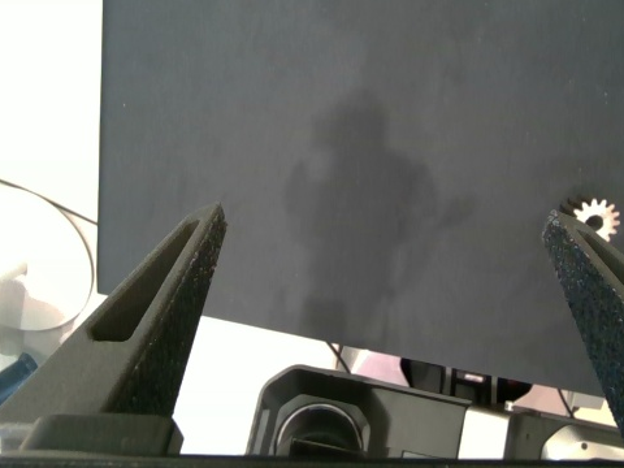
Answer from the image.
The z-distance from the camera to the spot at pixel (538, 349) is 389 mm.
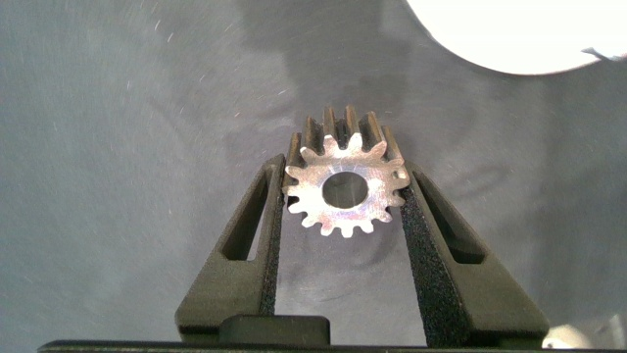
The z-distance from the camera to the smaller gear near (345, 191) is 111 mm.
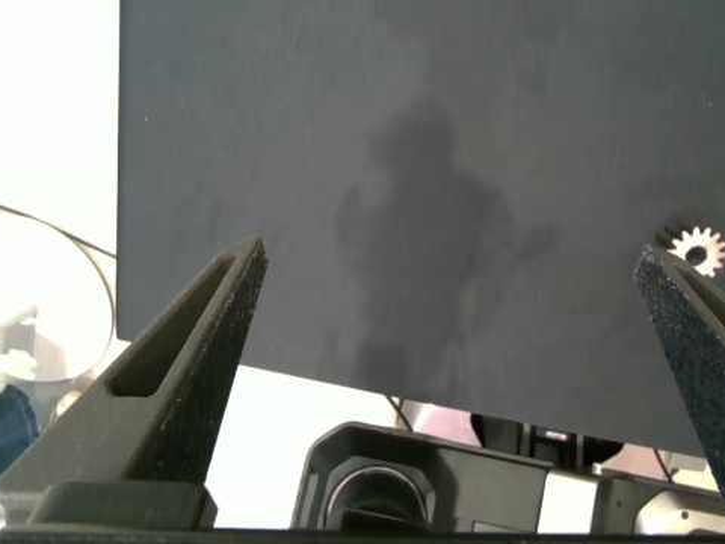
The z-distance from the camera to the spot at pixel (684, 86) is 313 mm.
